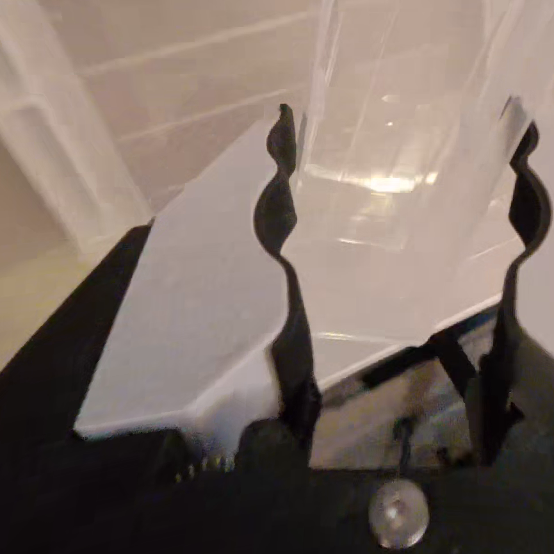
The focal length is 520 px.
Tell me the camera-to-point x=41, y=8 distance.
Approx. 204 mm
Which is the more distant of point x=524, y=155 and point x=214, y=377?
Point x=524, y=155
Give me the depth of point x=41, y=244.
Approx. 280 mm
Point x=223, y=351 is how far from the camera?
Approx. 76 mm
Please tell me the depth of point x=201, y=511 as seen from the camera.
Approx. 59 mm
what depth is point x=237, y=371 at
Approx. 73 mm
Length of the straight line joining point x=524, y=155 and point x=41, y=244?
Approx. 238 mm
